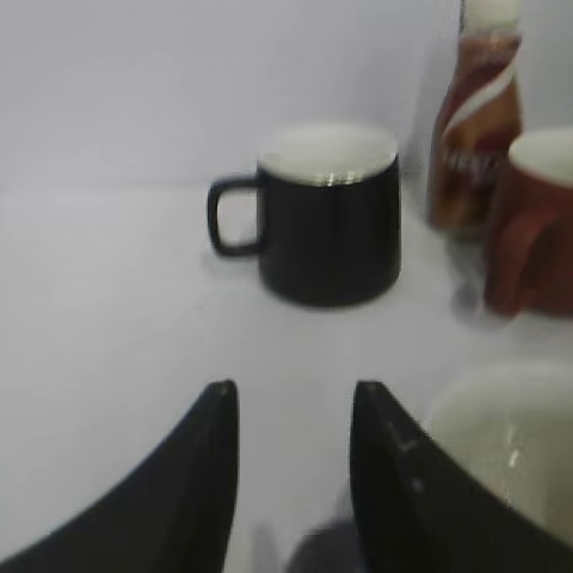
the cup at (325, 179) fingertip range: 20.3 cm.
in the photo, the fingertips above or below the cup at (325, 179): Below.
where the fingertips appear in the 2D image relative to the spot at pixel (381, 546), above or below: Above.
